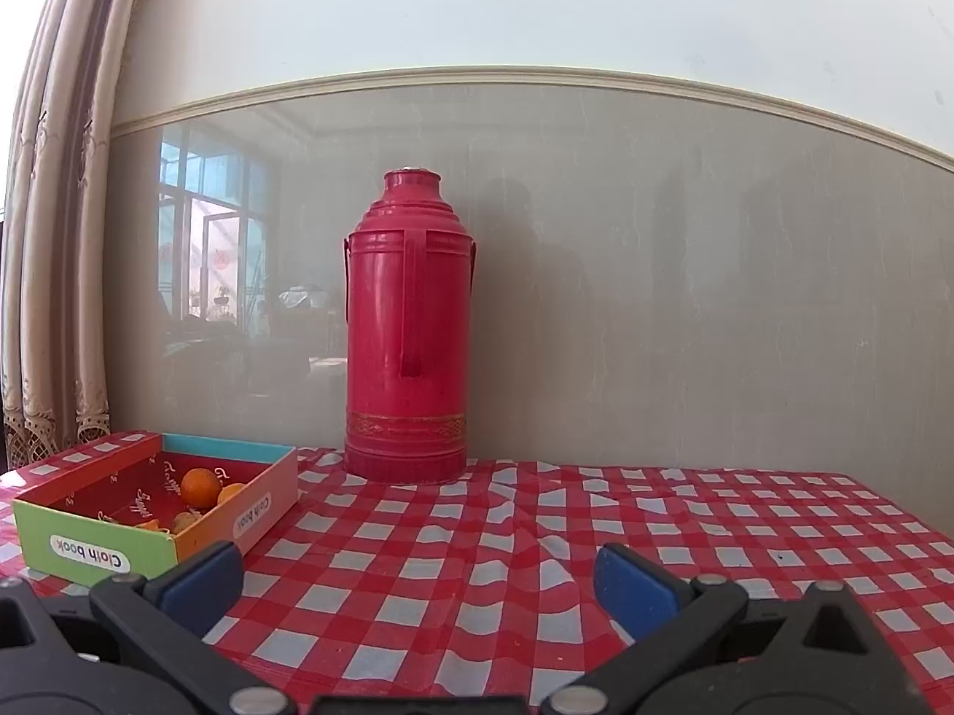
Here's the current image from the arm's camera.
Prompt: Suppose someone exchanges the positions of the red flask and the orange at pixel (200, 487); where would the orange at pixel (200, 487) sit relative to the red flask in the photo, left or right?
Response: right

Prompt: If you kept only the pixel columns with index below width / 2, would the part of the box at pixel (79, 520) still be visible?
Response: yes

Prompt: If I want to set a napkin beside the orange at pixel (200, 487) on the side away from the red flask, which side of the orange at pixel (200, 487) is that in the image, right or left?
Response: left

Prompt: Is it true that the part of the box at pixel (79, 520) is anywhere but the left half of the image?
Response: no

